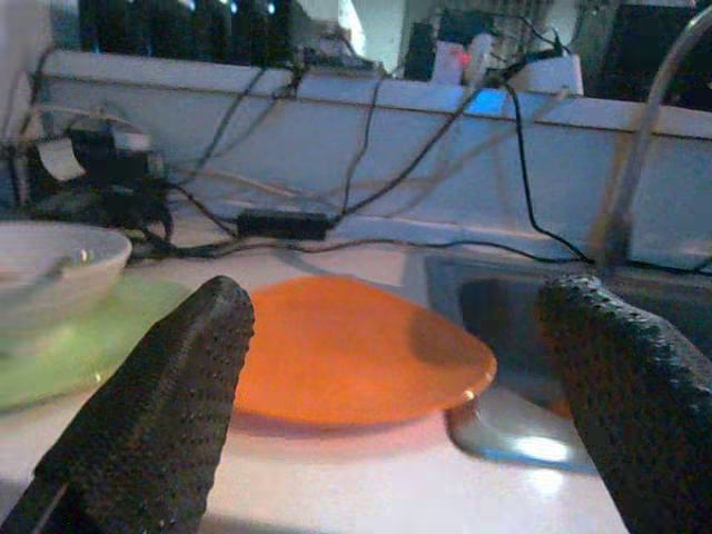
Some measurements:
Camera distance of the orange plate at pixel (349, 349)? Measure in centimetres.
37.6 cm
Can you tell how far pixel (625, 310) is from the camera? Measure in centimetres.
8.1 cm
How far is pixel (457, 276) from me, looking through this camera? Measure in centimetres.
59.7 cm
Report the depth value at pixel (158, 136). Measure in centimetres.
71.2 cm
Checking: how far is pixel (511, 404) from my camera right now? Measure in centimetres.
33.2 cm
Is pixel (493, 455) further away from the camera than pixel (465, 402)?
no
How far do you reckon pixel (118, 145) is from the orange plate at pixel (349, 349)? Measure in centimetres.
48.9 cm
